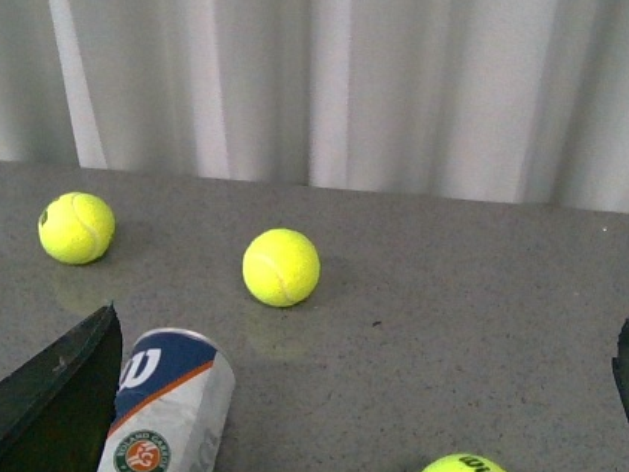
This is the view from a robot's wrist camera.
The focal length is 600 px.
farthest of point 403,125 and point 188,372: point 403,125
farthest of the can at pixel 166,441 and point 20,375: can at pixel 166,441
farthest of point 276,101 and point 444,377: point 276,101
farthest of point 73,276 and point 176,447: point 73,276
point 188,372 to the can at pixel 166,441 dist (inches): 2.0
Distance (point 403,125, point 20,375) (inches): 24.9
